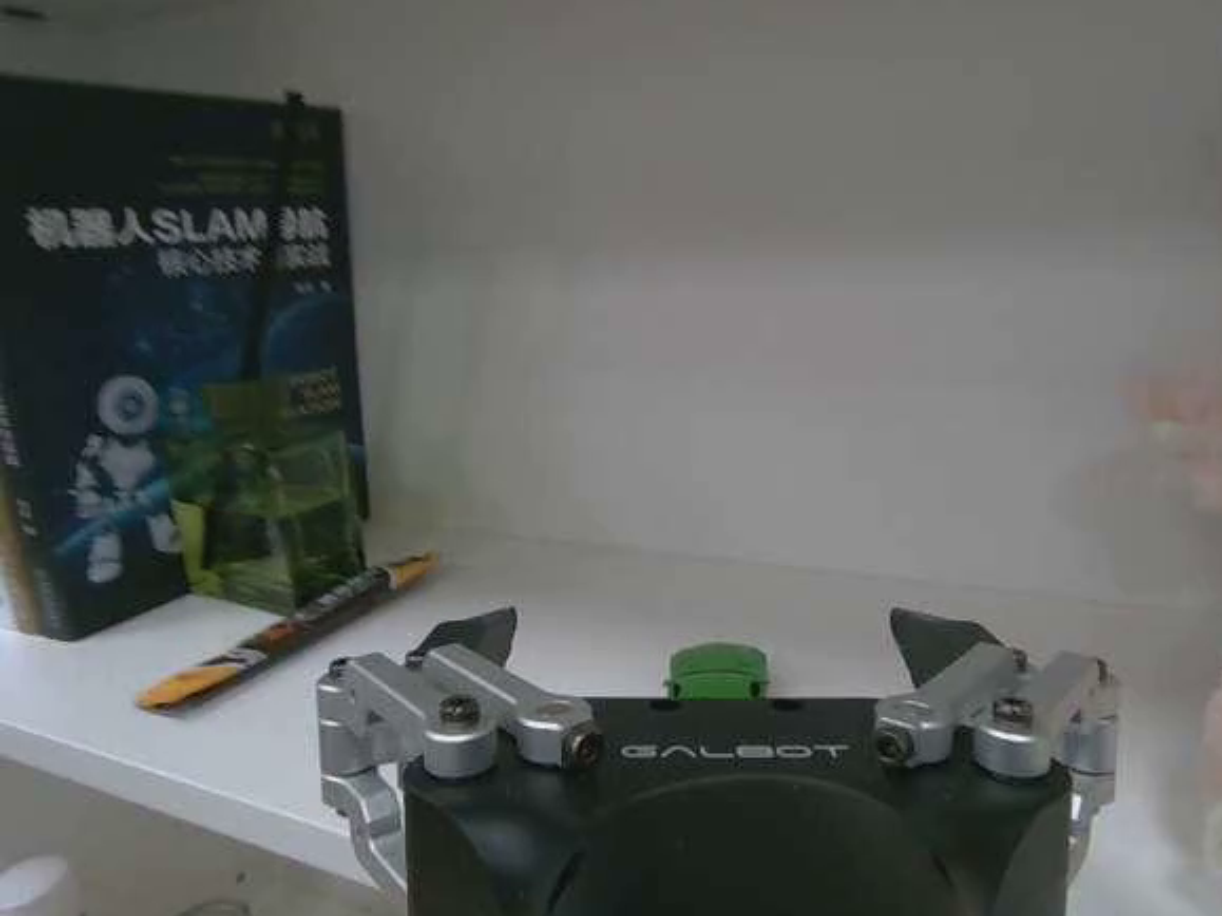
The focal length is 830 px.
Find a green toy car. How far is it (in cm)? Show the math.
Location: (716, 668)
Edges: (667, 671), (767, 671)
Size in pixels = 767 − 667 = 100 px
Real size ≈ 3.5 cm
Distance from the camera = focal length × real size / size in pixels = 830 × 3.5 / 100 = 29.1 cm
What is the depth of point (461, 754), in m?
0.116
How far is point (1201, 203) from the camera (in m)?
0.320
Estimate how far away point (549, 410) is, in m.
0.469
